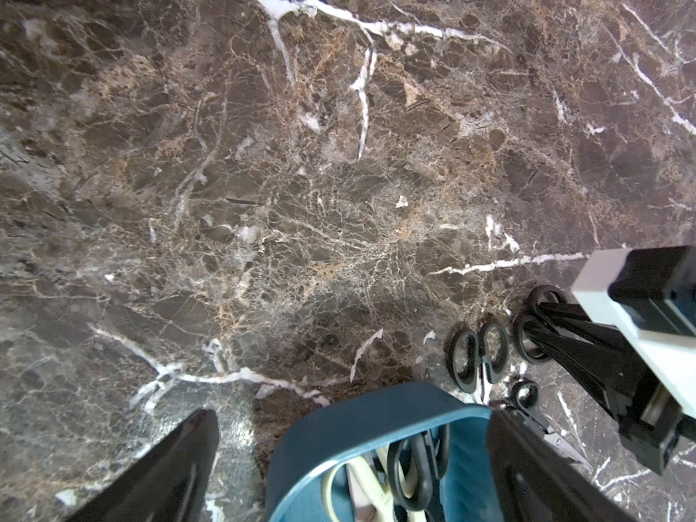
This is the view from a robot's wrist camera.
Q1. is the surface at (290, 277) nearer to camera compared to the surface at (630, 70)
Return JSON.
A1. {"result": true}

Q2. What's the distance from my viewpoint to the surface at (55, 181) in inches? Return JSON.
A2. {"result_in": 6.1}

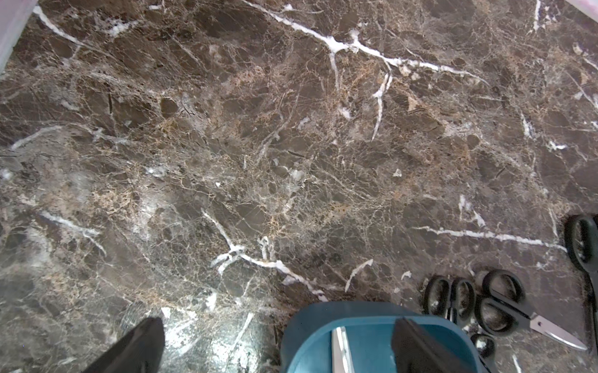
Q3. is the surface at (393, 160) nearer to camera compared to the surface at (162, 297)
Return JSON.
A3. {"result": false}

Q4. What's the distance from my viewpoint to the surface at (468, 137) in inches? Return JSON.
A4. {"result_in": 11.8}

